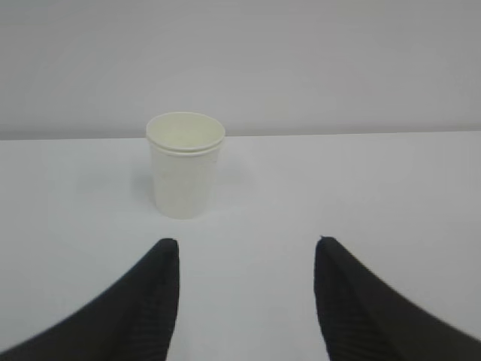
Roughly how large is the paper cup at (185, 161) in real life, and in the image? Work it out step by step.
Actual size ≈ 10.4 cm
Endpoints: (185, 112), (185, 218)
Size in pixels = 218 − 112 = 106 px
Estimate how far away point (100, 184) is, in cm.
39.2
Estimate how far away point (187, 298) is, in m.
0.283
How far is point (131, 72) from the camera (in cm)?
46.5
